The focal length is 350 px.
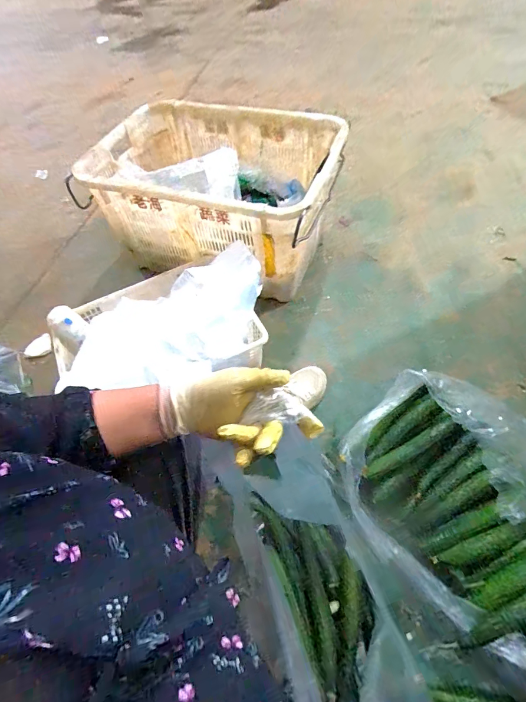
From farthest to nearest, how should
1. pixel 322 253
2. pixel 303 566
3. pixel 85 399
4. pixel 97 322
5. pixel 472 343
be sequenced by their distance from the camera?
1. pixel 322 253
2. pixel 472 343
3. pixel 97 322
4. pixel 303 566
5. pixel 85 399

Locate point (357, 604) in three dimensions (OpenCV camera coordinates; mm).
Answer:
(171, 457, 639)

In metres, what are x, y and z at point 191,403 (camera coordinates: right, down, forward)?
(-0.076, 0.057, 0.381)

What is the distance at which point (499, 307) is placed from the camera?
3.460 feet

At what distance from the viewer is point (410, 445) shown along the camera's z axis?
735 millimetres

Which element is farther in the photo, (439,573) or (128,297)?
(128,297)

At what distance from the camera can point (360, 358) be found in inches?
38.16

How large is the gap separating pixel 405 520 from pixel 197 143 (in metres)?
1.276

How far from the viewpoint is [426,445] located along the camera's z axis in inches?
28.90

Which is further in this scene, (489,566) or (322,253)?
(322,253)

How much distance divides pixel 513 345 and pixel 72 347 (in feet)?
3.989

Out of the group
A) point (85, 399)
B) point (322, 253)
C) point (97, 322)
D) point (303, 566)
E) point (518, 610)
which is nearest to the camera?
point (85, 399)

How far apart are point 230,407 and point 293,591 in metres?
0.493

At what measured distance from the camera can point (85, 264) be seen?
1.235m

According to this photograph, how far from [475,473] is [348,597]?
346mm

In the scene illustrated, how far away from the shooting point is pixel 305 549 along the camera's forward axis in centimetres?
69.1

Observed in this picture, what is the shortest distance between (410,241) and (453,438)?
2.506 feet

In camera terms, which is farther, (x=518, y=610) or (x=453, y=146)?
(x=453, y=146)

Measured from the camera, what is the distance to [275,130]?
1.105 meters

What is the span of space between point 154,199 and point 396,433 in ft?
2.661

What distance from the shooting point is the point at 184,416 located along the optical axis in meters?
0.386

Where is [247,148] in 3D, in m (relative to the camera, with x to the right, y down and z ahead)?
(-0.050, -0.672, 1.177)

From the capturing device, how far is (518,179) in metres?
1.365
